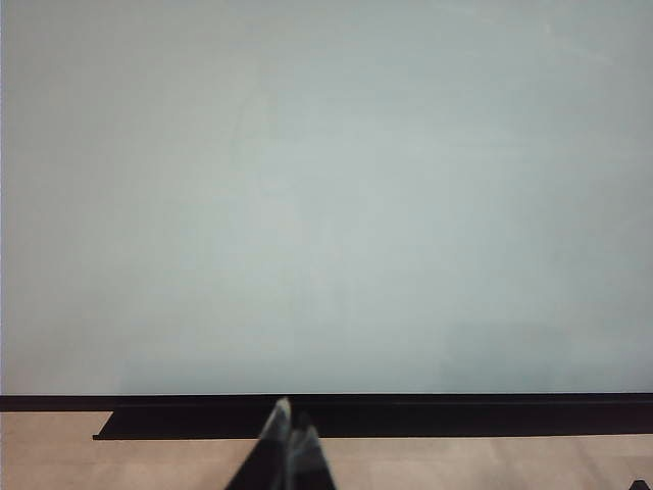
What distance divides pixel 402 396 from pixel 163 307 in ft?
0.88

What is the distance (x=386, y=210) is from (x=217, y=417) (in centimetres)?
27.4

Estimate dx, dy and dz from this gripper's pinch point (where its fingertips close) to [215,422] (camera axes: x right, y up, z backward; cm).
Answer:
(-11.2, -14.1, -37.9)

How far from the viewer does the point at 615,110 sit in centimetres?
40.7

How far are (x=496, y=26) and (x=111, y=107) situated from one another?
318 millimetres

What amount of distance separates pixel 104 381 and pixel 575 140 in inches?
20.51

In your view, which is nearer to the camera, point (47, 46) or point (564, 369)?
point (47, 46)

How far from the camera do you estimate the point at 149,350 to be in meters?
0.48

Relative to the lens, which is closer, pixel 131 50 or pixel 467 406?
pixel 131 50

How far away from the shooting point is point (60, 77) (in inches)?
14.55

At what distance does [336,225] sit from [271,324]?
125mm

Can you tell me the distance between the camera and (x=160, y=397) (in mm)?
497

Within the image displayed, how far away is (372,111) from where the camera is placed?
1.287ft

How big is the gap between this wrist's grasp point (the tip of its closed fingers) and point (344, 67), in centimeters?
33.6

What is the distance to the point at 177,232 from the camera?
42.9 centimetres

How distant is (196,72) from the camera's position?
37.3 centimetres

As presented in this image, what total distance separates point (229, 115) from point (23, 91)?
0.16 meters

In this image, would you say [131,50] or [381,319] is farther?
[381,319]

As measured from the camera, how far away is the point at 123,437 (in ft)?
1.49

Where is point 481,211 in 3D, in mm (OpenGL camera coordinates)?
(137, 32, -437)

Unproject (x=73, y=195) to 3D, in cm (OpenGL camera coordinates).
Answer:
(-23.0, 4.5, -41.0)

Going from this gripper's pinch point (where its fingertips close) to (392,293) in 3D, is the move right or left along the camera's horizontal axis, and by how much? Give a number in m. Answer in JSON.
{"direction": "right", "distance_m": 0.067}

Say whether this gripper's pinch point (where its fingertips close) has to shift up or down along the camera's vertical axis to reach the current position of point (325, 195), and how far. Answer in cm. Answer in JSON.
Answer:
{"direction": "up", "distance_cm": 8.4}

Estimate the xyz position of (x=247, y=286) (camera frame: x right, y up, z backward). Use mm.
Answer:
(-86, -39, -454)

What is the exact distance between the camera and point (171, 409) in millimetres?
485
